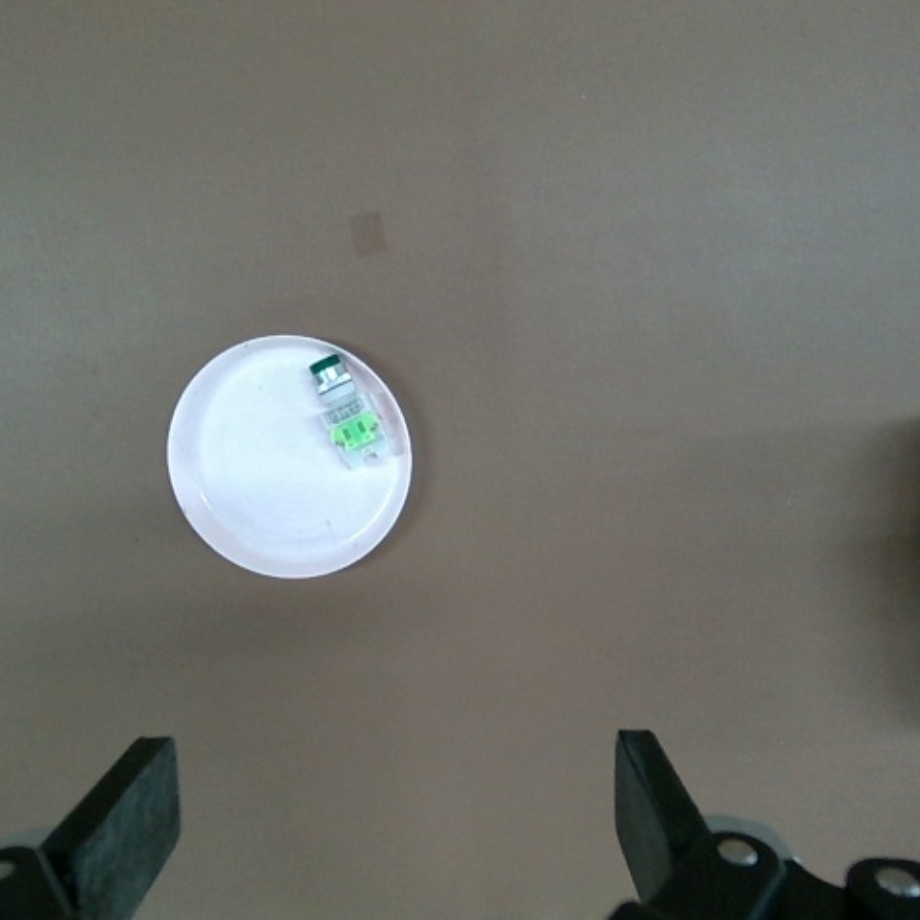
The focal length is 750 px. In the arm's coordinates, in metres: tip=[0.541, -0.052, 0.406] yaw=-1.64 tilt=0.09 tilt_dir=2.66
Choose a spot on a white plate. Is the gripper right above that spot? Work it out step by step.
White plate: pixel (265, 489)
Going straight down, the gripper lands at: (454, 459)
Offset right in the image ≈ -0.147 m
Offset up in the image ≈ -0.021 m
Image right, in the arm's axes = (cos(yaw), sin(yaw)) = (cos(-1.64), sin(-1.64)) = (-0.069, -0.998)
Image up, in the arm's axes = (-sin(yaw), cos(yaw)) = (0.998, -0.069)
Move = offset right * image right + offset up * image up = -0.147 * (-0.069, -0.998) + (-0.021) * (0.998, -0.069) = (-0.011, 0.148) m
Goal = tip + move = (0.541, -0.052) + (-0.011, 0.148) = (0.530, 0.096) m
Distance to move = sqrt((-0.011)^2 + 0.148^2) = 0.148 m
Lined up (within 0.02 m)? 0.148 >= 0.02, so no
